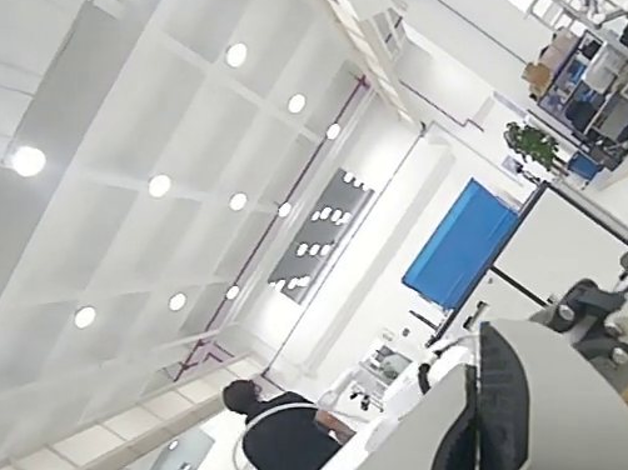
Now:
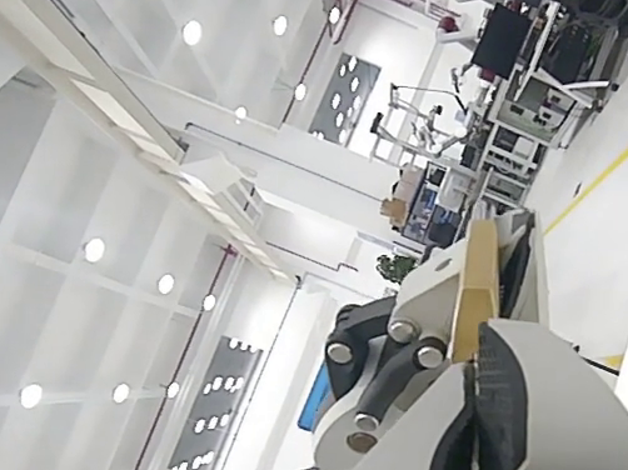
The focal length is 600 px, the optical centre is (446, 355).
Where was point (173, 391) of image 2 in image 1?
[284, 211]
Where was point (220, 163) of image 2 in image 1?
out of view
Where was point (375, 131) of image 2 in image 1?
out of view
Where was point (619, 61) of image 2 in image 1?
out of view
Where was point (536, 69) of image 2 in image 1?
out of view
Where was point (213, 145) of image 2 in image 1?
out of view
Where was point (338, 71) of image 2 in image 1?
out of view
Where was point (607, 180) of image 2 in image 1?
out of view
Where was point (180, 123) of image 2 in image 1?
out of view
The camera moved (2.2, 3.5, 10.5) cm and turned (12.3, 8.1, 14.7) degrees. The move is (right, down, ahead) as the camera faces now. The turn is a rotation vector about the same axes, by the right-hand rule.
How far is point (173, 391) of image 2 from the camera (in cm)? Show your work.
In image 1: (284, 211)
Lens distortion: too large to triangulate
Depth ≈ 634.2 cm
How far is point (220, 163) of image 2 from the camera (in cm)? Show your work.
In image 1: out of view, so can't triangulate
Depth ≈ 534.5 cm
